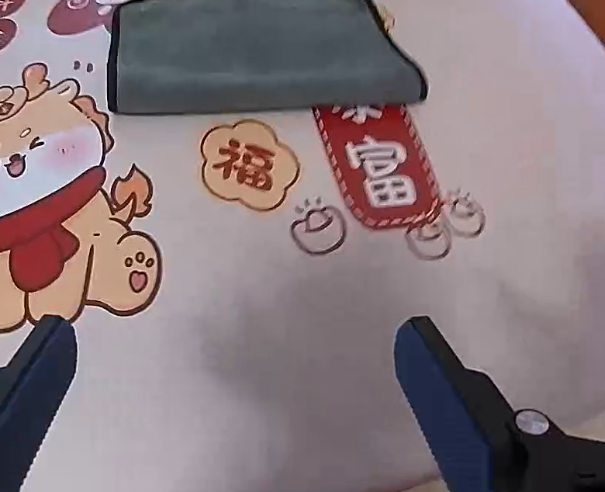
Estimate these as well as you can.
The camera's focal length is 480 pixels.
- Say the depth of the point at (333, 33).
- 18.4 inches
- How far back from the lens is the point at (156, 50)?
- 16.1 inches
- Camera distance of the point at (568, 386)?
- 13.8 inches
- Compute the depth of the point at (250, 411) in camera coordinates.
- 12.0 inches
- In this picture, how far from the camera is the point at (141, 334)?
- 12.3 inches
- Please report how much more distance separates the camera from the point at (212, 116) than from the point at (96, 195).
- 2.1 inches
